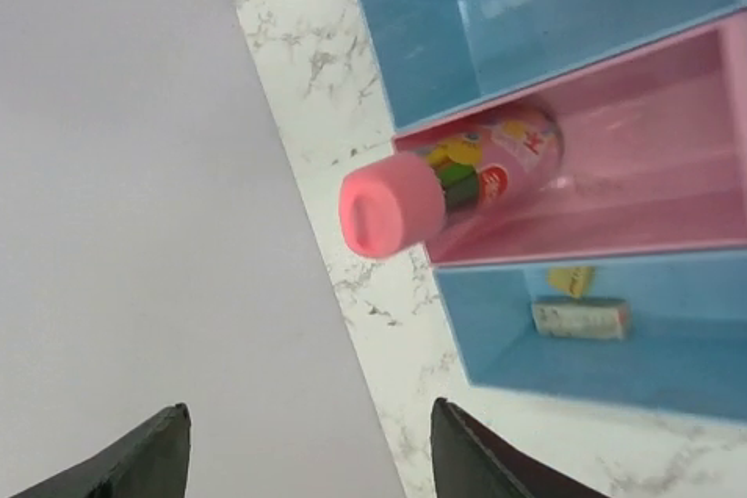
1. left or right of the jaws: the tube at pixel (487, 165)
Tell me briefly.
From what I can see, right.
2. Still short of the tube at pixel (487, 165) after the jaws advance 70 mm straight ahead? Return a boolean.
True
3. Should the hand be moved left or right to match up with the pink tray at pixel (660, 174)? Tell me briefly.
Going by the photo, right.
4. how far in front of the tool tip is the pink tray at pixel (660, 174), along the approach
Tell me briefly.
About 164 mm, forward only.
